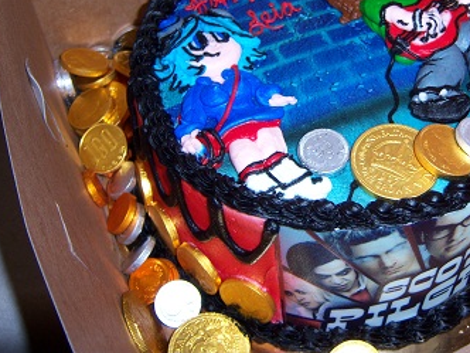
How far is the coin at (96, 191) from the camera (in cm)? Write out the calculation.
Edge pixels: (84, 170), (104, 207)
Real span: about 2.3 cm
Span in pixels = sqrt((104 - 84)^2 + (207 - 170)^2) = 42 px
Focal length: about 740 px
Distance = focal length * real span / span in pixels = 740 * 2.3 / 42 = 40.5 cm
